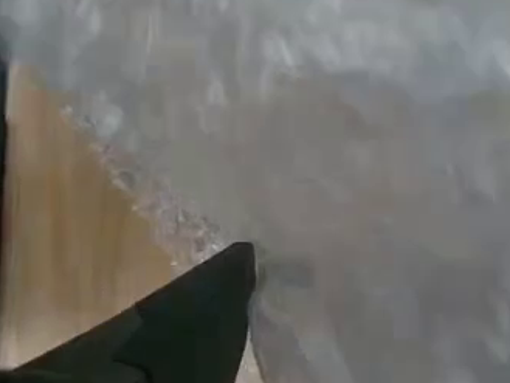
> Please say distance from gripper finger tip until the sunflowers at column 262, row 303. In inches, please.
No sunflowers in this image
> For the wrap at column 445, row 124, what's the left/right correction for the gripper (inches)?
1.0 in to the right
